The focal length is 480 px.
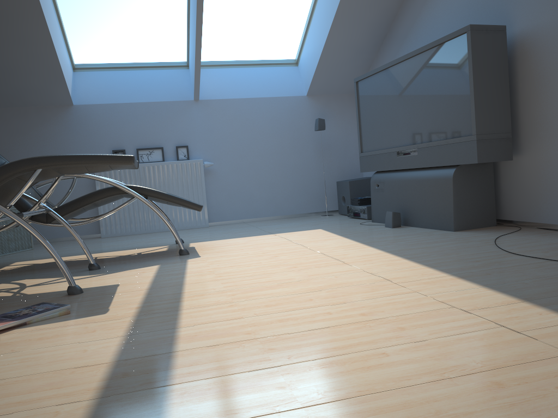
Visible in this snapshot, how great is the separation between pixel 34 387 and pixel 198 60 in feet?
14.2

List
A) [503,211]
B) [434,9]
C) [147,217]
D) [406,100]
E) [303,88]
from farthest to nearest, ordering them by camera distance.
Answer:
[303,88] > [147,217] > [434,9] > [406,100] > [503,211]

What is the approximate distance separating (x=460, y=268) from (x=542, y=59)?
1823 millimetres

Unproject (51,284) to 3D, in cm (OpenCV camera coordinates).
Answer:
(-131, 43, 279)

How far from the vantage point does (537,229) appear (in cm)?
338

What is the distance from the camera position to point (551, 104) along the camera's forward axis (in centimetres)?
321

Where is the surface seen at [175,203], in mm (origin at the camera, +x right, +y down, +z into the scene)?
(-770, -42, 3586)

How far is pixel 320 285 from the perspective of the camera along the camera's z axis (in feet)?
7.23

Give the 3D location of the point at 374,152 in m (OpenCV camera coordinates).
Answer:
(0.92, -0.55, 4.66)

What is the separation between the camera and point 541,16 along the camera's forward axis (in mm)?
3212

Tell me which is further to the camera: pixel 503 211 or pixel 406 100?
pixel 406 100

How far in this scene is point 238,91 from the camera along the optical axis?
586 cm

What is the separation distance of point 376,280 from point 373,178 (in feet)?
8.50

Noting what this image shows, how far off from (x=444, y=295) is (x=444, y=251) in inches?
40.3

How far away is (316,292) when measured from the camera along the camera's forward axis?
2.07 m

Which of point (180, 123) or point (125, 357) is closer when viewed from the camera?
point (125, 357)

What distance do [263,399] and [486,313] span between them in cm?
88

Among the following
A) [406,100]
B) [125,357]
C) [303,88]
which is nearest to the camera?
[125,357]

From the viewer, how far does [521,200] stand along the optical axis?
3.55 m

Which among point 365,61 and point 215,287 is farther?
point 365,61

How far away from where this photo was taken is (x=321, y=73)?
5.68 metres

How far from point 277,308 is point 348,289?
0.38 metres

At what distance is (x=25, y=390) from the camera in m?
1.27
